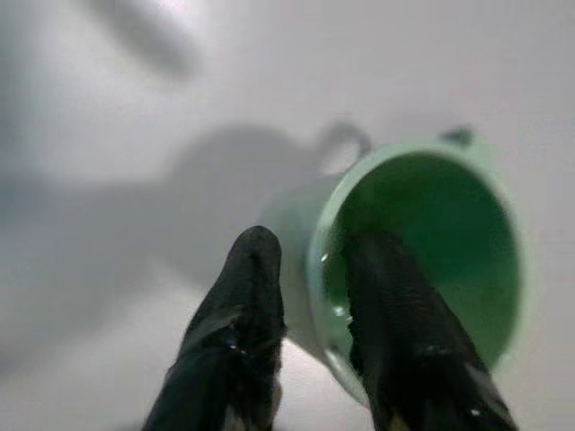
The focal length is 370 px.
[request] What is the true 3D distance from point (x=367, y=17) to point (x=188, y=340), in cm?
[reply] About 20.1cm
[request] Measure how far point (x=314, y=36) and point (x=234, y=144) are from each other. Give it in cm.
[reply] About 7.3cm
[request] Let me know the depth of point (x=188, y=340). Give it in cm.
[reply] About 6.2cm
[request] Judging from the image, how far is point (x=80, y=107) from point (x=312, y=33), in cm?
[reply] About 12.0cm
